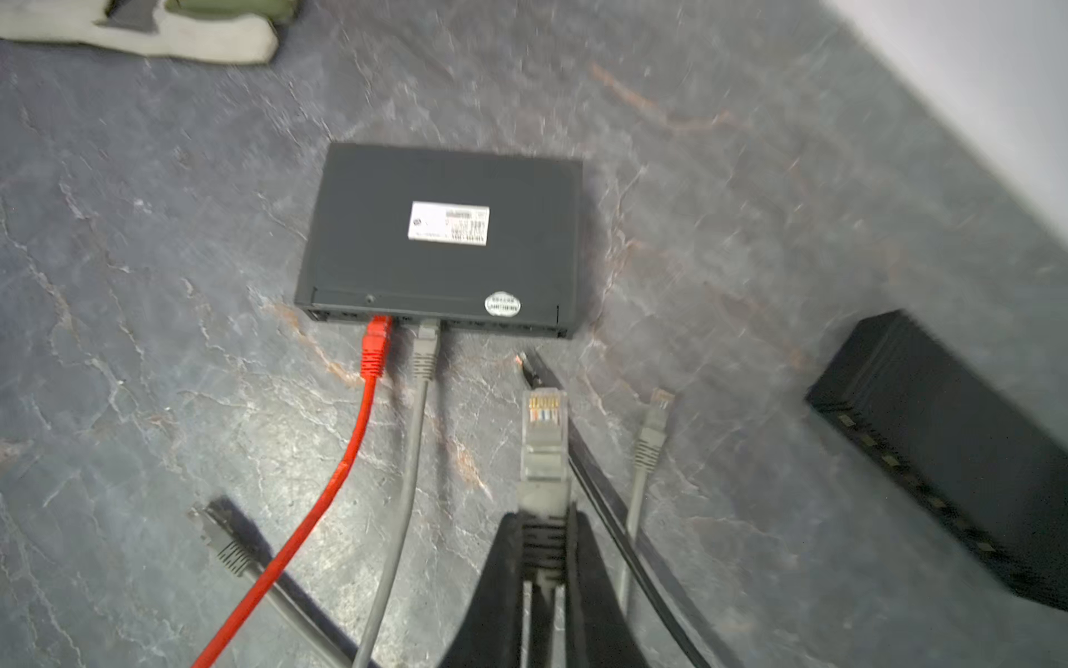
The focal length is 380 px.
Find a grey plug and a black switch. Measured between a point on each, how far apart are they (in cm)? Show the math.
Grey plug: at (543, 427), depth ≈ 10.0 cm
Black switch: at (445, 237), depth ≈ 22.0 cm
Offset across the image ≈ 9.2 cm
Depth offset = 22.0 - 10.0 = 12.0 cm
Straight-line distance = sqrt(offset across the image^2 + depth offset^2) = sqrt(9.2^2 + 12.0^2) = 15.1 cm
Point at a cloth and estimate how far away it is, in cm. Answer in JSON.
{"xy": [174, 29], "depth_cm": 27.4}
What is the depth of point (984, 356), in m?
0.234
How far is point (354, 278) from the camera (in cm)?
21.3
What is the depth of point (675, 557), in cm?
20.5
